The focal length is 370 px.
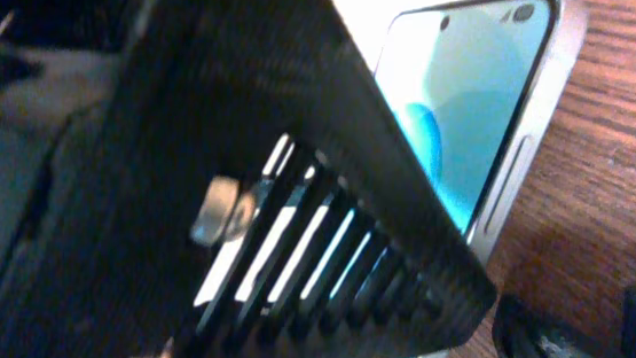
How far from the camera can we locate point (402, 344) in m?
0.072

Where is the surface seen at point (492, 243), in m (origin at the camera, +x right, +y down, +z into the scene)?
(0.045, 0.017, 0.096)

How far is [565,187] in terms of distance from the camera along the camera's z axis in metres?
0.086

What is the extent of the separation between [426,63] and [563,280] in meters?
0.068

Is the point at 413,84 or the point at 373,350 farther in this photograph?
the point at 413,84

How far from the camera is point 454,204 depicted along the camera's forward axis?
99mm

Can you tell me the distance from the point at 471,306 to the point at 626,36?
0.219 feet

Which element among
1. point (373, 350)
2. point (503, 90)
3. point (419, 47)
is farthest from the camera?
point (419, 47)

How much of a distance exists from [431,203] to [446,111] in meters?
0.050

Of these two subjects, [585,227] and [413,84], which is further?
[413,84]

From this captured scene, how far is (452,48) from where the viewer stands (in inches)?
4.09

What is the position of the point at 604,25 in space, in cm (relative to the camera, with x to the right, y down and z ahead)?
(6.4, -3.4, 8.1)

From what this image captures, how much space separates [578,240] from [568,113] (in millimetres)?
29

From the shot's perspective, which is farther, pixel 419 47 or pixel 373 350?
pixel 419 47

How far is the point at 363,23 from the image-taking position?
13.9 cm

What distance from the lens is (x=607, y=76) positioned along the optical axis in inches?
3.18

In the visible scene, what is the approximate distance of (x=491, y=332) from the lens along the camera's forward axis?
3.88 inches

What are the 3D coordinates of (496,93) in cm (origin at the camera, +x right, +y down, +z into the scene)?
(4.4, -2.1, 9.2)

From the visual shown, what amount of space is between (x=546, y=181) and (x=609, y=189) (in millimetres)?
13

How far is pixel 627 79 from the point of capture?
7.8 cm

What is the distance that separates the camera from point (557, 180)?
0.088 metres

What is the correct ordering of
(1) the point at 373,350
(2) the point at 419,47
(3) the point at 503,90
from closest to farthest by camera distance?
(1) the point at 373,350
(3) the point at 503,90
(2) the point at 419,47

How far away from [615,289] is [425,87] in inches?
2.66
